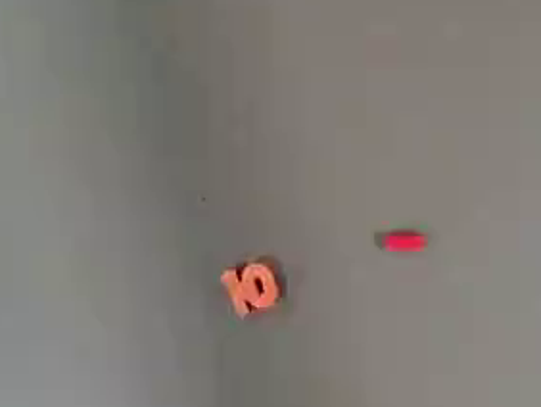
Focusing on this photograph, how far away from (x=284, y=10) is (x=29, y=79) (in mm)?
214

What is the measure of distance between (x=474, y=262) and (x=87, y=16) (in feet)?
1.22

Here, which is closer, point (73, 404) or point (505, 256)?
point (505, 256)

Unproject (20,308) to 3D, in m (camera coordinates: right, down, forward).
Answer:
(-0.205, 0.089, 0.653)

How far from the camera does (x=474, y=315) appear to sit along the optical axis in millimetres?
591

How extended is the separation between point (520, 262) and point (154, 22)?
355 millimetres

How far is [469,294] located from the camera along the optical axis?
59.2 cm

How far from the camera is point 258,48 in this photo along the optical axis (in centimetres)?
62.5

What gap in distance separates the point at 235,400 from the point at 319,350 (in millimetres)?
83

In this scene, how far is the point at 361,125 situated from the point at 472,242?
0.432 feet

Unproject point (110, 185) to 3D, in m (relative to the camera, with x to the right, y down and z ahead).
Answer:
(-0.128, -0.013, 0.643)

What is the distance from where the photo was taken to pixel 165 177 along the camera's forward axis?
63.6 centimetres

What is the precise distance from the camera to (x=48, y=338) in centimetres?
64.9

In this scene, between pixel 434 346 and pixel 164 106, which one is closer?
pixel 434 346

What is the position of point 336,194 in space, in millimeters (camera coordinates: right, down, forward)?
(55, -7, 612)

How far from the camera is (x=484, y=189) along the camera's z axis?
592 millimetres

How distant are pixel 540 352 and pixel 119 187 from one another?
14.64 inches

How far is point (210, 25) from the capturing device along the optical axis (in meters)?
0.63

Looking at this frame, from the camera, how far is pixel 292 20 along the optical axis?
62.1cm

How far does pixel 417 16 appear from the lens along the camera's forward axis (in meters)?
0.60

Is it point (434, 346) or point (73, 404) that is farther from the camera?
point (73, 404)
